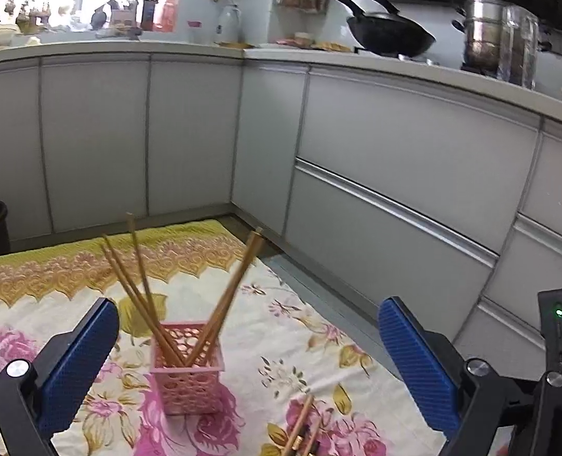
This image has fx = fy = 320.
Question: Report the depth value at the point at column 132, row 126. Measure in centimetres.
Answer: Approximately 102.6cm.

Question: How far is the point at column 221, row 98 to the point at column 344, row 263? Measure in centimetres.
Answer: I'd say 79.6cm.

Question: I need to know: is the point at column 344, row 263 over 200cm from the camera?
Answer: no

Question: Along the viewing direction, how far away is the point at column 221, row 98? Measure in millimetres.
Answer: 1205mm, roughly.

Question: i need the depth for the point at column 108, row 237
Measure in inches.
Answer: Approximately 23.9in.

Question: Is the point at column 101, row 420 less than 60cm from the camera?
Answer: yes

